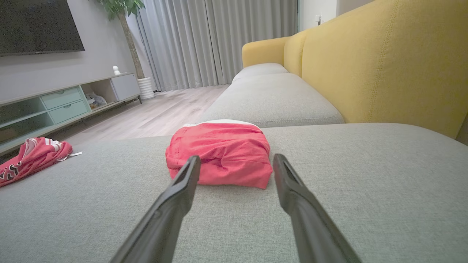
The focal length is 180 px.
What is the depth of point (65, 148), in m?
0.486
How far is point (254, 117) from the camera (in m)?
0.666
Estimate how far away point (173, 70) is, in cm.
371.7
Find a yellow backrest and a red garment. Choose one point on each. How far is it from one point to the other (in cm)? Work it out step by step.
Yellow backrest: at (385, 53), depth ~ 46.9 cm
Red garment: at (229, 145), depth ~ 25.6 cm
Gap across the image ~ 48.6 cm
Depth gap = 46.9 - 25.6 = 21.3 cm
Total distance = sqrt(gap across the image**2 + depth gap**2) = sqrt(48.6**2 + 21.3**2) = 53.1 cm
